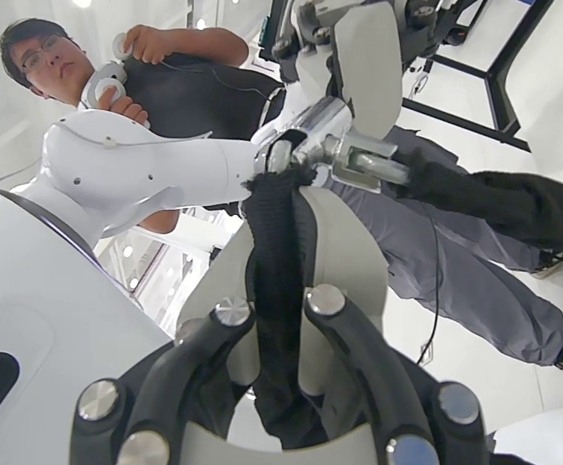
Looking at the cylinder at (315,124) and the point at (451,299), the one further back is the point at (451,299).
Looking at the point at (344,136) and the point at (490,271), the one further back is the point at (490,271).
Looking at the point at (378,95) and the point at (54,327), the one further back is the point at (54,327).
Looking at the point at (544,302) and the point at (559,25), the one further back is the point at (544,302).
